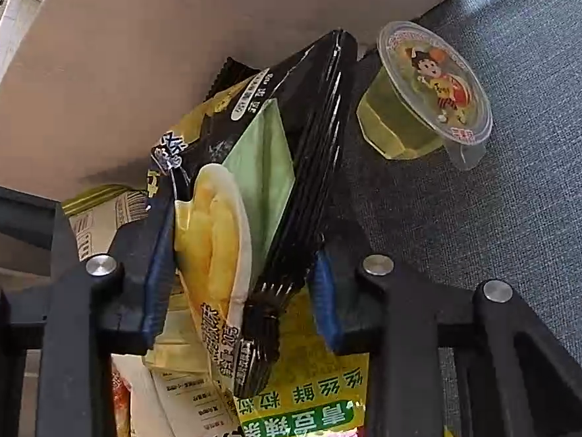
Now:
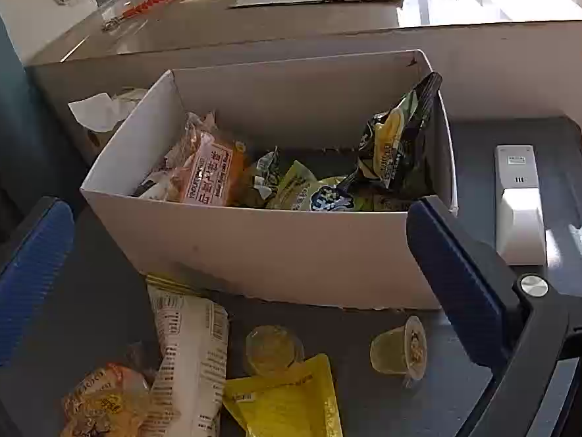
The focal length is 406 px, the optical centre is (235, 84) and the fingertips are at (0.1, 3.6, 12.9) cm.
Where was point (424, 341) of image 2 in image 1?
[454, 57]
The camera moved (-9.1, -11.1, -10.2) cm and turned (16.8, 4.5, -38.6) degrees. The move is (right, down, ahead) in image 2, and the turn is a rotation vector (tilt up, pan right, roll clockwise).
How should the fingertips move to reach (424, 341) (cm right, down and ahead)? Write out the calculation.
Match in image 1: (454, 57)
Lens distortion: too large to triangulate
Depth ≈ 22.1 cm
Right of the camera ≈ 13.3 cm
Down from the camera ≈ 18.0 cm
From the fingertips = (right, down, depth) − fingertips = (13.3, 18.0, 22.1) − (0.1, 3.6, 12.9) = (13.2, 14.4, 9.2) cm
Would the fingertips close on that exact spot? no
